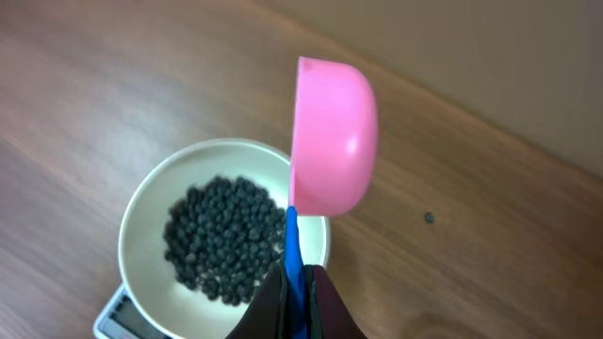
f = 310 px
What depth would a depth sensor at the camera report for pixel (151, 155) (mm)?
Maybe 382 millimetres.
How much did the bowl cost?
I can't tell what the bowl cost from a photo.
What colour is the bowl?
The bowl is white.
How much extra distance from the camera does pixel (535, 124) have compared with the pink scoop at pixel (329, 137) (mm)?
Just about 297 millimetres.
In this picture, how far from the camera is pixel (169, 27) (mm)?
It's roughly 458 millimetres from the lens.
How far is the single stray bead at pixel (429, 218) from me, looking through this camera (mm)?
Maybe 380 millimetres.
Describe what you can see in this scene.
A white bowl holding many small, dark, bead-like pieces sits on a brown surface, with one more small dark piece lying off to the right. A rounded pink object with a blue strip below it reaches in front of the bowl, and black gripper parts show at the bottom edge.
